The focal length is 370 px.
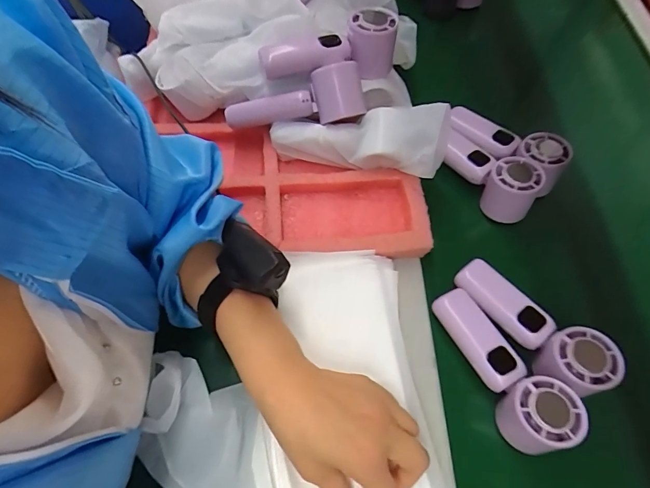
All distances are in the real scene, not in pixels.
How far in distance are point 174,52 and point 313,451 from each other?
42.9cm

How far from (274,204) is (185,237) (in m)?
0.15

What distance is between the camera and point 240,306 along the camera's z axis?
0.30 metres

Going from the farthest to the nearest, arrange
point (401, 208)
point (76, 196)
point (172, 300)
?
point (401, 208) > point (172, 300) > point (76, 196)

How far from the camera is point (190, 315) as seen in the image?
33.7cm

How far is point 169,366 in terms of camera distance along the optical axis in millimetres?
315

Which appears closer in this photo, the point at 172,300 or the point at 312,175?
the point at 172,300

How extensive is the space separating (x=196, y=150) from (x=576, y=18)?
2.412ft

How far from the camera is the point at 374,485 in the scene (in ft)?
0.84

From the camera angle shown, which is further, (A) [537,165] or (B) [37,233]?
(A) [537,165]

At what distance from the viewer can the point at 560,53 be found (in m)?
0.76

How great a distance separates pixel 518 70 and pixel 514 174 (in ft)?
1.75

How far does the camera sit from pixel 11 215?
6.69 inches

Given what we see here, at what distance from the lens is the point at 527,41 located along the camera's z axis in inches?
28.04

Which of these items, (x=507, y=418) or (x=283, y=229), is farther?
(x=283, y=229)

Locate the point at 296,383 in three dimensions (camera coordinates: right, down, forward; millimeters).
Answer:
(-21, 103, 274)

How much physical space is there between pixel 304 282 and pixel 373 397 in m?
0.13

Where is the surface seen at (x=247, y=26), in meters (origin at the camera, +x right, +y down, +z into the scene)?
(-0.085, -0.239, 0.409)

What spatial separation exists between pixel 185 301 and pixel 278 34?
28.6 centimetres

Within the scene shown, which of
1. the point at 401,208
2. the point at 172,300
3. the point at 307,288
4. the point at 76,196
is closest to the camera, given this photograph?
the point at 76,196

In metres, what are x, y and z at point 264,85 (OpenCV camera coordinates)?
(-0.067, -0.175, 0.413)

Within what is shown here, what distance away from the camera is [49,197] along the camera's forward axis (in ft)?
0.57

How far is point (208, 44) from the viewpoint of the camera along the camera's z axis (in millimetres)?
421
